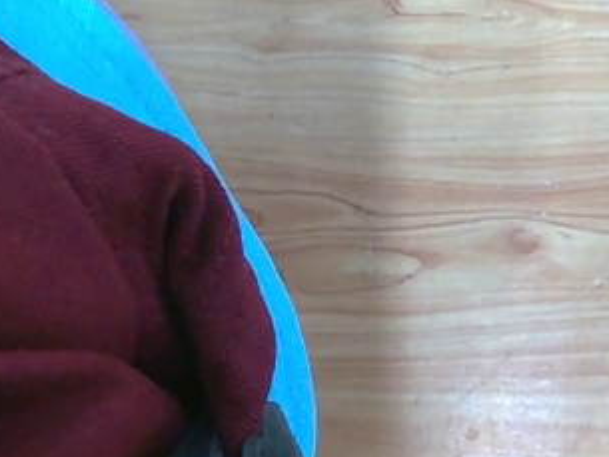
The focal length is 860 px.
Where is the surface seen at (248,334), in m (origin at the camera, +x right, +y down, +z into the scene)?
(-0.009, 0.017, 0.134)

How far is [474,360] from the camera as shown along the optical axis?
0.855 ft

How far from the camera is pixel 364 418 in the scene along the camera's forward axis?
0.263m

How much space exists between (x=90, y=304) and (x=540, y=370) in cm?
17.0

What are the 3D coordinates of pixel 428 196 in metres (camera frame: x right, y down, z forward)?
(0.037, -0.009, 0.265)

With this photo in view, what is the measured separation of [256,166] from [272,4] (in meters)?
0.050

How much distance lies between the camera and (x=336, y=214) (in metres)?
0.268

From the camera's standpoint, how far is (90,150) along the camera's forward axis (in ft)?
0.430

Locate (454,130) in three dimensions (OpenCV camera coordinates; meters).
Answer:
(0.045, -0.029, 0.265)

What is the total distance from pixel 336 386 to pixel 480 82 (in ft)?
0.334

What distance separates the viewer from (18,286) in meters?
0.117

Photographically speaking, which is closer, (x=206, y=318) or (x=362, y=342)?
(x=206, y=318)

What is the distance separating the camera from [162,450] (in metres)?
0.126

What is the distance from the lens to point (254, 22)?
27.4 centimetres

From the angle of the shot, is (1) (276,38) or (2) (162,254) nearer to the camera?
(2) (162,254)

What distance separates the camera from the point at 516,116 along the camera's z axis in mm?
263

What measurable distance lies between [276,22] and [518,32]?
7.3cm

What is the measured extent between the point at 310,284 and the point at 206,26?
0.286 feet

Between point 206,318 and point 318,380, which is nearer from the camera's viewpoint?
point 206,318

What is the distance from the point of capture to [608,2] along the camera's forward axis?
0.857 feet
